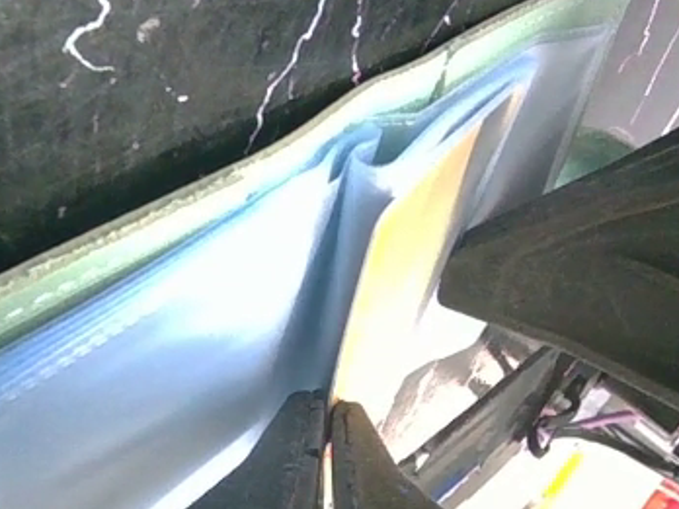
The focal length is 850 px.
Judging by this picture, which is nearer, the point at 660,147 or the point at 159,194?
the point at 159,194

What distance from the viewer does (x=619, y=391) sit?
1.603 ft

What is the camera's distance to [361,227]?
0.410ft

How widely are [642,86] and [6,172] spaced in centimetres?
19.4

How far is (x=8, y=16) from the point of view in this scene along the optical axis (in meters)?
0.071

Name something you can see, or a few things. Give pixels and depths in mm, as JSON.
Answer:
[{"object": "card holder", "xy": [110, 361], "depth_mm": 99}]

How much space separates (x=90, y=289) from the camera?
92 mm

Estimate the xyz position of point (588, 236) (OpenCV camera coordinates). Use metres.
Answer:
(0.047, -0.003, 0.160)

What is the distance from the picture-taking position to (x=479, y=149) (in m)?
0.149

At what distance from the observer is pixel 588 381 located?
46.8 centimetres

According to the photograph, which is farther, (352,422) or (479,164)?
(479,164)

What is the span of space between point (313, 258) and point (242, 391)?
0.081 ft

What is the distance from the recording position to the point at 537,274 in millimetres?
168

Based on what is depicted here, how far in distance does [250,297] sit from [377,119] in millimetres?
31

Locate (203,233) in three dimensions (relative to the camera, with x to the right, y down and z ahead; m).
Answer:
(-0.016, -0.002, 0.101)

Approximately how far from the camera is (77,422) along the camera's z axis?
100 millimetres

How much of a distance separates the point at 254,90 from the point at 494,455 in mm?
383

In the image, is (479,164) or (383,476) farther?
(479,164)
